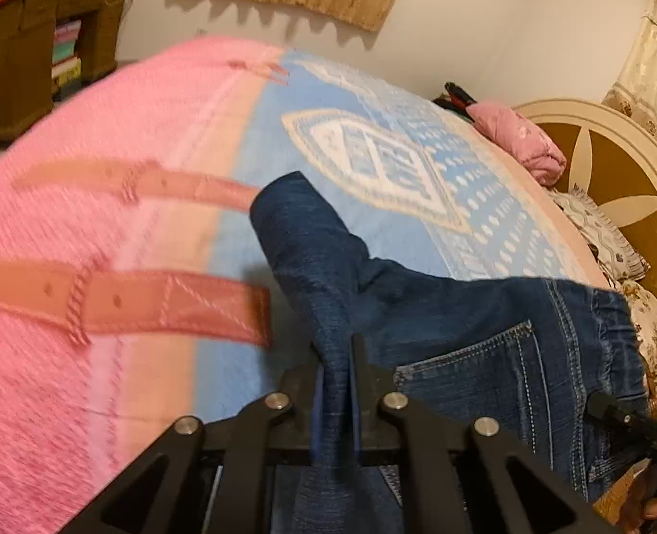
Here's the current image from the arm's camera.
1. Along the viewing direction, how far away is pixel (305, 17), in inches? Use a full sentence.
The range from the camera to pixel (305, 17) is 58.7in.
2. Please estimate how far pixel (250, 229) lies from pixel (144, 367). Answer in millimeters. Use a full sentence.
The real-world distance between pixel (250, 229) and pixel (144, 367) is approximately 147mm.
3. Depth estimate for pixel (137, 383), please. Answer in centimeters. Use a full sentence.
The estimated depth of pixel (137, 383) from the camera is 13.5cm.
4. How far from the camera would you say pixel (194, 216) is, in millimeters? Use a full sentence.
Pixel (194, 216) appears at a camera distance of 228mm.
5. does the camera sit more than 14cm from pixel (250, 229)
Yes
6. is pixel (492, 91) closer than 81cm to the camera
No
